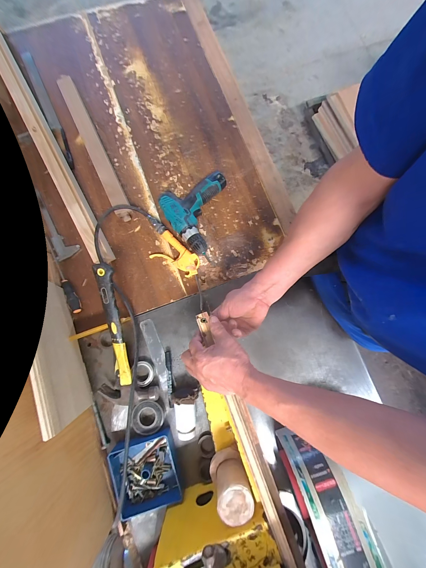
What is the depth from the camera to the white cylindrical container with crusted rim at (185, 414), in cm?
46.5
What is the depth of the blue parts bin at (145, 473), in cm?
46.2
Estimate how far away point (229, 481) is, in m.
0.36
